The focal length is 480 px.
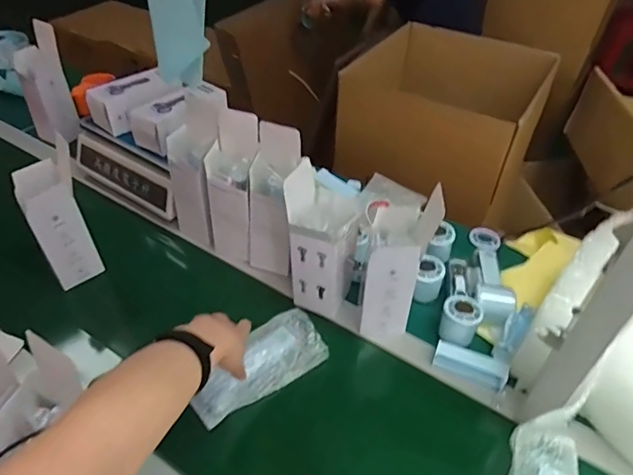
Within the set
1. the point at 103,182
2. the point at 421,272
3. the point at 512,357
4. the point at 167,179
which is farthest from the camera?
the point at 103,182

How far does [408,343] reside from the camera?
2.408ft

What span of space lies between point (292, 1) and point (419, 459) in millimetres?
1553

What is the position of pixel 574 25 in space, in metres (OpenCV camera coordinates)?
(0.838, -0.691, 1.568)

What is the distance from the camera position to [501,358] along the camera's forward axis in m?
0.70

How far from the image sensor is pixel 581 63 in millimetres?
1623

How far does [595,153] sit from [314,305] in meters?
1.05

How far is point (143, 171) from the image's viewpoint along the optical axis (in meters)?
0.89

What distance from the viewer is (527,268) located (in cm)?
83.9

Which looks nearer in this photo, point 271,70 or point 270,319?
point 270,319

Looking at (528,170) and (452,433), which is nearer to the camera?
(452,433)

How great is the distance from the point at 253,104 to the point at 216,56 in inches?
8.43

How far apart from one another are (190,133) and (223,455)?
0.50 meters

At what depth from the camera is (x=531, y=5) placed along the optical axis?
5.172 feet

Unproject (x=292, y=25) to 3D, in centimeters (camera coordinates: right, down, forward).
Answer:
(-8.5, -77.1, 175.0)

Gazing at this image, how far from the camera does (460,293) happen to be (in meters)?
0.75

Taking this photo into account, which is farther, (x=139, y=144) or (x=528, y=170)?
(x=528, y=170)

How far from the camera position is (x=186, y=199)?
843 mm

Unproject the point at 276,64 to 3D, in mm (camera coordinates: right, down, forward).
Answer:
(-145, -623, 1742)

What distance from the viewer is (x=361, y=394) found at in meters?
0.78

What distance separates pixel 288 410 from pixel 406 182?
672 millimetres

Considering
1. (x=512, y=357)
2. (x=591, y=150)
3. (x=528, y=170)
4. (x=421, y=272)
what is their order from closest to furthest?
1. (x=512, y=357)
2. (x=421, y=272)
3. (x=591, y=150)
4. (x=528, y=170)

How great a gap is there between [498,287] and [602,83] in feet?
2.88
